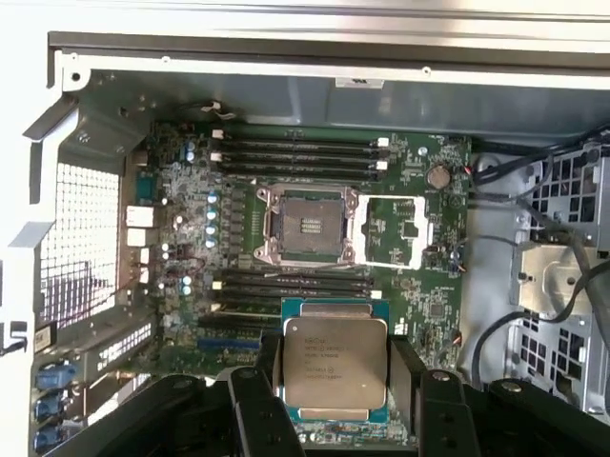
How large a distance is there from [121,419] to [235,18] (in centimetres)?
21.1

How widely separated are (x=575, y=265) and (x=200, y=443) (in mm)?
277

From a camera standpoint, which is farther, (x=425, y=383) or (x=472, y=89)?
(x=472, y=89)

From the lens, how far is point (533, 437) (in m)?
0.095

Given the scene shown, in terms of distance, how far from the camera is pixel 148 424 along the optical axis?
0.282ft

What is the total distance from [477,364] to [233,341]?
234 mm

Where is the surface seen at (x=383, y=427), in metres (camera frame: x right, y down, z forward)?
(0.074, 0.186, 0.357)

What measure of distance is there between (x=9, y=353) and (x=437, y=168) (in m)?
0.339

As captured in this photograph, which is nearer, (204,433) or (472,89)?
(204,433)

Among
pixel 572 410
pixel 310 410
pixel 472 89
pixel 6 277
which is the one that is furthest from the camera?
pixel 472 89

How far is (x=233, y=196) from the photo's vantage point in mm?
349

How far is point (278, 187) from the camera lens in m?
0.350

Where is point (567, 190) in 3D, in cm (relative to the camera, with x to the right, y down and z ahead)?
(21.3, -3.4, 30.4)

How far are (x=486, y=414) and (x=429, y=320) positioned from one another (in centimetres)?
25.8

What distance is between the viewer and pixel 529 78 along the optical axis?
19.5 cm

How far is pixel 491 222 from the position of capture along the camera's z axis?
14.33 inches

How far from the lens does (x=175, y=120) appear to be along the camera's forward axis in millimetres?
348

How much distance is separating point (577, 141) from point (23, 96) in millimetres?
406

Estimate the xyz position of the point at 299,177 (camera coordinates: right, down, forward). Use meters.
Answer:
(-0.006, -0.051, 0.349)

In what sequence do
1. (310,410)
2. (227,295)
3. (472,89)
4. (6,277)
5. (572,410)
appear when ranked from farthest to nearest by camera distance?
(227,295) > (472,89) > (6,277) > (310,410) > (572,410)

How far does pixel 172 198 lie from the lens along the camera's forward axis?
35.4cm

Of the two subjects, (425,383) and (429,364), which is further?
(429,364)

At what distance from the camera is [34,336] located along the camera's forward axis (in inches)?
8.35
